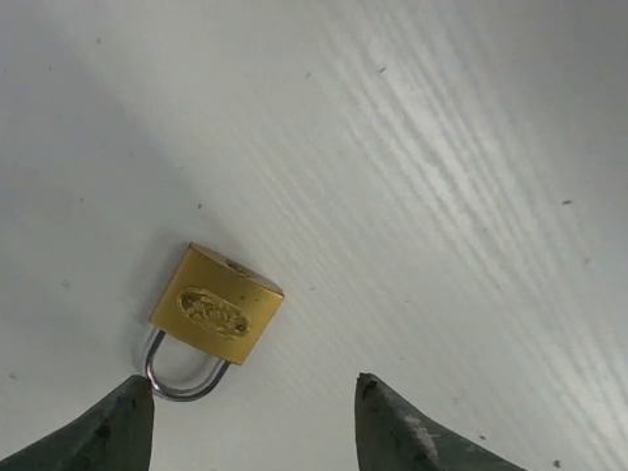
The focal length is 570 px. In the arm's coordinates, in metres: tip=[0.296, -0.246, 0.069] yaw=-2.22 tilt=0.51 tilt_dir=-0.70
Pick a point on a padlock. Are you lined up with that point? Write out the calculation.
Padlock: at (218, 303)
Where the gripper would land: (250, 317)
Offset right in the image ≈ -0.011 m
Offset up in the image ≈ 0.006 m
Image right, in the arm's axes = (cos(yaw), sin(yaw)) = (cos(-2.22), sin(-2.22)) = (-0.605, -0.797)
Image up, in the arm's axes = (-sin(yaw), cos(yaw)) = (0.797, -0.605)
Move = offset right * image right + offset up * image up = -0.011 * (-0.605, -0.797) + 0.006 * (0.797, -0.605) = (0.011, 0.005) m
New position = tip + move = (0.296, -0.246) + (0.011, 0.005) = (0.307, -0.241) m
Distance to move = sqrt(0.011^2 + 0.005^2) = 0.012 m
Lined up (within 0.02 m)? 0.012 < 0.02, so yes
